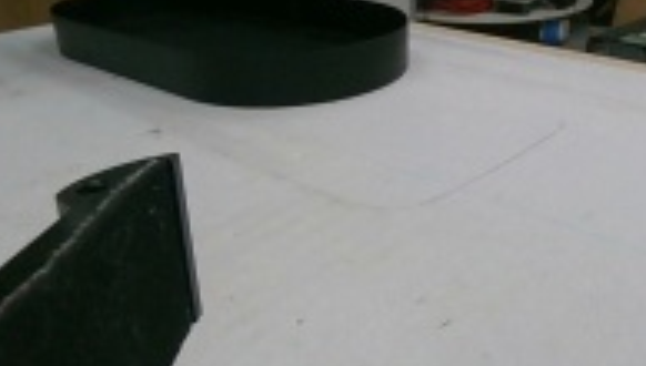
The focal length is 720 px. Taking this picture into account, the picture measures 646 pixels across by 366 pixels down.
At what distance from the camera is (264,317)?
0.232 m

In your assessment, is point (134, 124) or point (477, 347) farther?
point (134, 124)

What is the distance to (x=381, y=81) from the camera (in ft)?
1.405

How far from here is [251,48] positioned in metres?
0.541

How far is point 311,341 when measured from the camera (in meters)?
0.218

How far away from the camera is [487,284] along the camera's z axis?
0.763ft

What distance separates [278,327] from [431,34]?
0.369m

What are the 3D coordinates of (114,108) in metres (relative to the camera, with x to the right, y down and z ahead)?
(-0.115, -0.043, 0.435)

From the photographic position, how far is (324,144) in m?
0.356

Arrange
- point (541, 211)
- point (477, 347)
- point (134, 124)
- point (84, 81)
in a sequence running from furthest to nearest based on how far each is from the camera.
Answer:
point (84, 81), point (134, 124), point (541, 211), point (477, 347)

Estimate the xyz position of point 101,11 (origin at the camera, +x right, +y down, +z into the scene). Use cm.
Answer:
(-17.5, -13.9, 61.9)

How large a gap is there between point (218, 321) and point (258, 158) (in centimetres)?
12.8

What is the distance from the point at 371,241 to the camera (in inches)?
10.57

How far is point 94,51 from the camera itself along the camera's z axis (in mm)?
505

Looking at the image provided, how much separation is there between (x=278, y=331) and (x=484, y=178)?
0.124m

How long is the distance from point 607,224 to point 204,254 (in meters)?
0.148

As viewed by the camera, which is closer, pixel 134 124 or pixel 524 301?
pixel 524 301

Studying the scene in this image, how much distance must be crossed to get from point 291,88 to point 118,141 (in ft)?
0.302

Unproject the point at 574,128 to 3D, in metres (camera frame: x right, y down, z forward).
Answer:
(0.126, -0.027, 0.348)

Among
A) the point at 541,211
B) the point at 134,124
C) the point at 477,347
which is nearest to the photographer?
the point at 477,347

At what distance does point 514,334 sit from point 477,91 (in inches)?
8.93

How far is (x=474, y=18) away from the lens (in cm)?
290.1

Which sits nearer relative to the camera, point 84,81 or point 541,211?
point 541,211
